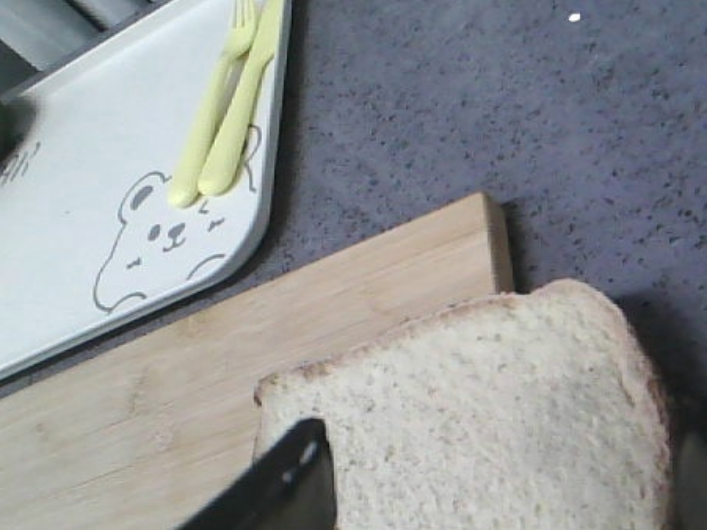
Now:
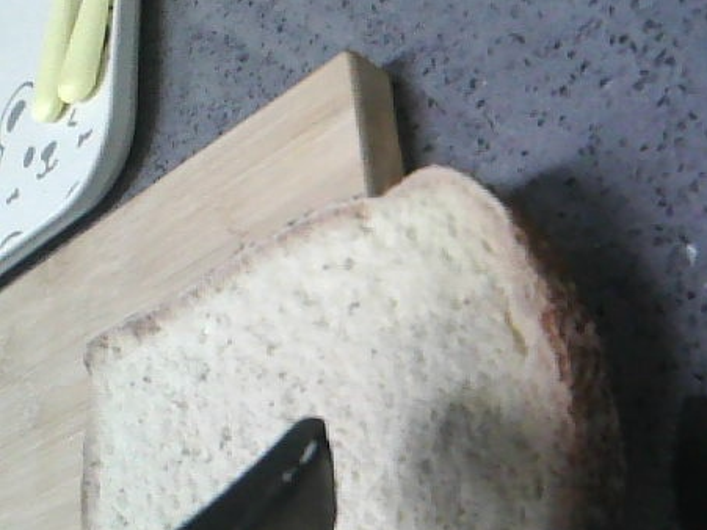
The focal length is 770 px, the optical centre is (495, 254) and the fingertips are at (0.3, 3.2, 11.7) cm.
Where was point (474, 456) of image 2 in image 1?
[595, 471]
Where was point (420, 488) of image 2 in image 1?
[554, 490]
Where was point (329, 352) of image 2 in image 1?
[482, 396]
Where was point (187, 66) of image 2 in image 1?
[320, 181]
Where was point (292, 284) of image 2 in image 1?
[450, 348]
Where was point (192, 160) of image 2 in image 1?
[339, 253]
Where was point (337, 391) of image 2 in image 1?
[487, 423]
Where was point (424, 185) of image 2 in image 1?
[560, 290]
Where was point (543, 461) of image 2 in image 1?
[646, 474]
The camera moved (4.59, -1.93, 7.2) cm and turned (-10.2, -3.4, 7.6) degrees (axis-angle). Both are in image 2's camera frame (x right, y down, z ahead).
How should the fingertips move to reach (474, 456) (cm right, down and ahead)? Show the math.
Same point in image 1: (595, 471)
Lens distortion: small
Without the rotation = (595, 471) rotated by (10.2, 3.4, -7.6) degrees = (656, 313)
Parallax in x = 656 − 474 = 182 px
Pixels from centre = 656 − 495 = 161 px
Depth = (focal length × move right − pixels from centre × move ahead) / parallax = (770 × 4.59 − 161 × 7.2) / 182 = (3534.3 − 1159.2) / 182 = 2375.1 / 182 = 13.0 cm
Right of the camera = (x − centre x) × depth / focal length = (474 − 495) × 13.0 / 770 = -0.4 cm
Down from the camera = (y − centre y) × depth / focal length = (456 − 254) × 13.0 / 770 = 3.4 cm
From the fingertips = (right, down, depth) − fingertips = (-0.4, 3.4, 13.0) − (0.3, 3.2, 11.7) = (-0.7, 0.2, 1.3) cm
Between the fingers? maybe
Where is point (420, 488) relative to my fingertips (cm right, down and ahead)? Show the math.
Same point in image 1: (554, 490)
Lens distortion: small
Without the rotation = (554, 490) rotated by (10.2, 3.4, -7.6) degrees = (618, 335)
Parallax in x = 618 − 420 = 198 px
Pixels from centre = 618 − 495 = 123 px
Depth = (focal length × move right − pixels from centre × move ahead) / parallax = (770 × 4.59 − 123 × 7.2) / 198 = (3534.3 − 885.6) / 198 = 2648.7 / 198 = 13.4 cm
Right of the camera = (x − centre x) × depth / focal length = (420 − 495) × 13.4 / 770 = -1.3 cm
Down from the camera = (y − centre y) × depth / focal length = (488 − 254) × 13.4 / 770 = 4.1 cm
From the fingertips = (right, down, depth) − fingertips = (-1.3, 4.1, 13.4) − (0.3, 3.2, 11.7) = (-1.6, 0.9, 1.7) cm
Between the fingers? maybe
